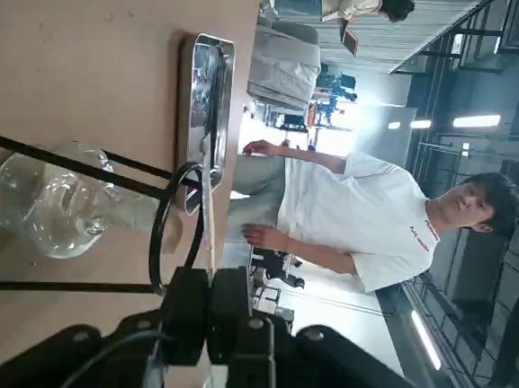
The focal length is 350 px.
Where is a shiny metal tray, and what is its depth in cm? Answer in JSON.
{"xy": [208, 56], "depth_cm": 56.0}
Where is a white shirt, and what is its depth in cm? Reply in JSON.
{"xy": [363, 212], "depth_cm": 115.2}
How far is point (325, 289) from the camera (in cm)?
583.4
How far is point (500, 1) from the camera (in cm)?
393.0
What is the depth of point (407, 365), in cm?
465.7
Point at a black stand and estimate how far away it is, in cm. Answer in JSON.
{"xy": [165, 195], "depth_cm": 17.7}
